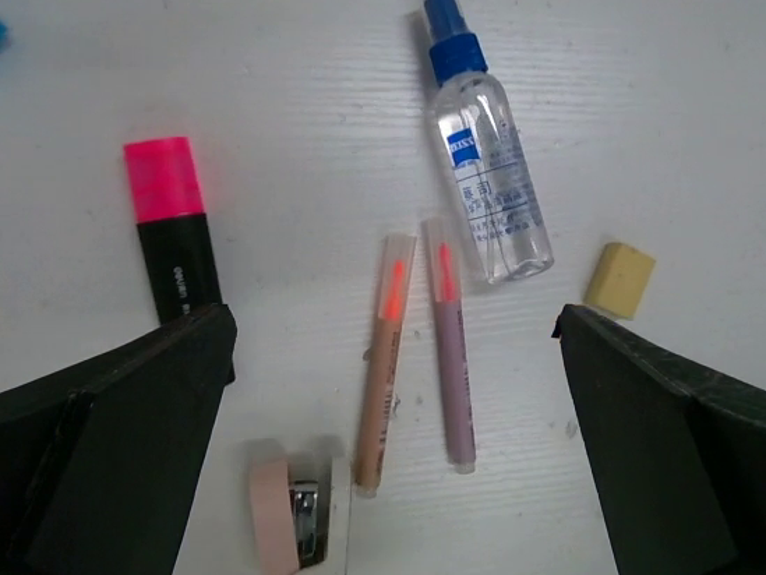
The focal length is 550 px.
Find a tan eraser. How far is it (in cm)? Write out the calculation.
Pixel: (618, 282)
Opposite edges: (595, 270), (644, 289)
Span in pixels = √((644 − 595)² + (289 − 270)²) = 53 px
Real span ≈ 2.5 cm
Depth = focal length × real span / span in pixels = 550 × 2.5 / 53 = 25.9 cm
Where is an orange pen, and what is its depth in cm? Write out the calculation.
Pixel: (399, 244)
Opposite edges: (363, 496), (401, 235)
Span in pixels = √((401 − 363)² + (496 − 235)²) = 264 px
Real span ≈ 11.9 cm
Depth = focal length × real span / span in pixels = 550 × 11.9 / 264 = 24.8 cm
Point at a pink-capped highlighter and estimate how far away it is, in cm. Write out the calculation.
Pixel: (172, 223)
Opposite edges: (140, 235), (205, 221)
Span in pixels = √((205 − 140)² + (235 − 221)²) = 66 px
Real span ≈ 2.5 cm
Depth = focal length × real span / span in pixels = 550 × 2.5 / 66 = 20.8 cm
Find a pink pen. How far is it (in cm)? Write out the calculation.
Pixel: (442, 254)
Opposite edges: (439, 216), (463, 473)
Span in pixels = √((463 − 439)² + (473 − 216)²) = 258 px
Real span ≈ 12.1 cm
Depth = focal length × real span / span in pixels = 550 × 12.1 / 258 = 25.8 cm
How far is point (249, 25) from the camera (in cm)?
23.6
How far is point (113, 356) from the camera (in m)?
0.104
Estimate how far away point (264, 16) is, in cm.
23.7
